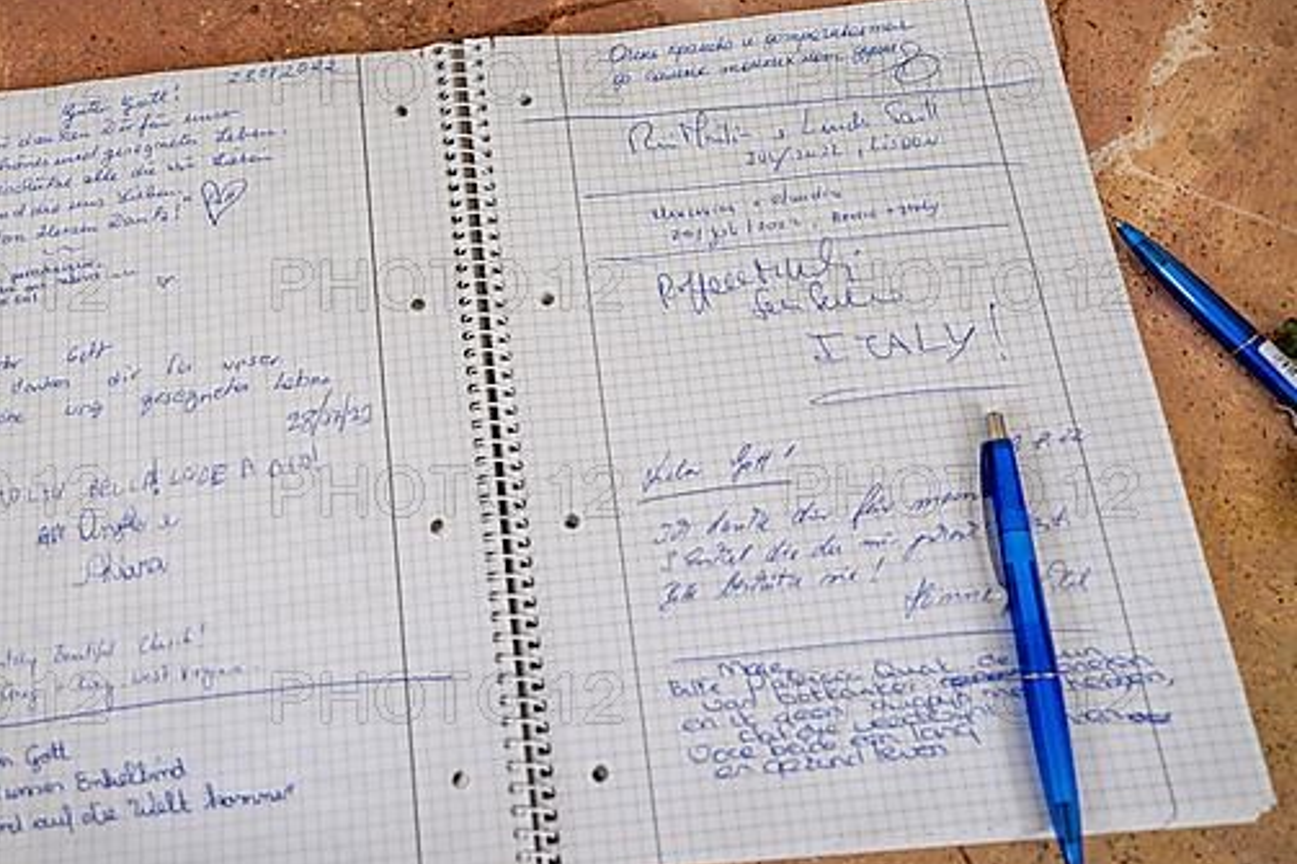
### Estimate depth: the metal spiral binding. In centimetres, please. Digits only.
61.7

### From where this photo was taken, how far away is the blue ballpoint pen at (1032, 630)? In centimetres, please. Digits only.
58.1

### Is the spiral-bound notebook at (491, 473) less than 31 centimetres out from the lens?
Nope.

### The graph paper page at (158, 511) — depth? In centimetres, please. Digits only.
61.3

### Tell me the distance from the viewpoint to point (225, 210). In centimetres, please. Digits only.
65.1

